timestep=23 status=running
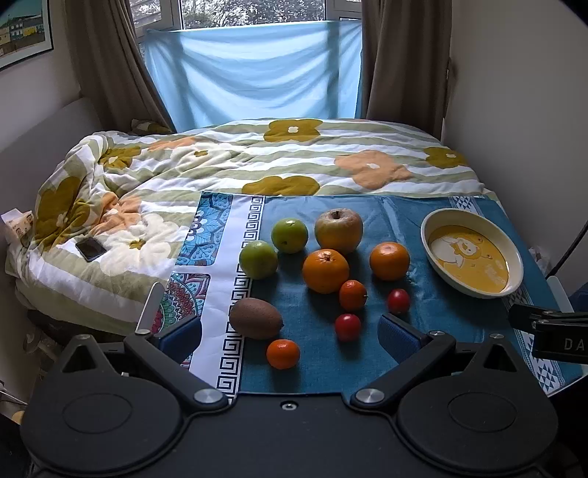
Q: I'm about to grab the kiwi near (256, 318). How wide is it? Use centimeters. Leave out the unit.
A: 7
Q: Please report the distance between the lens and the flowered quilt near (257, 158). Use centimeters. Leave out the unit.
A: 108
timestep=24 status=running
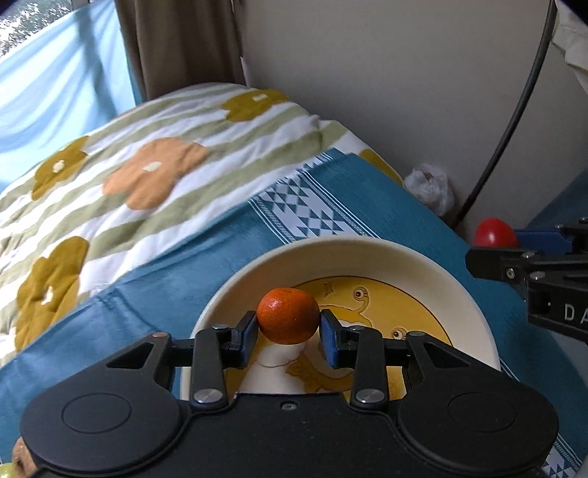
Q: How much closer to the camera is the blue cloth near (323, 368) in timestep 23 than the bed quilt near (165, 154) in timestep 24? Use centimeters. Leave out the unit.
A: 36
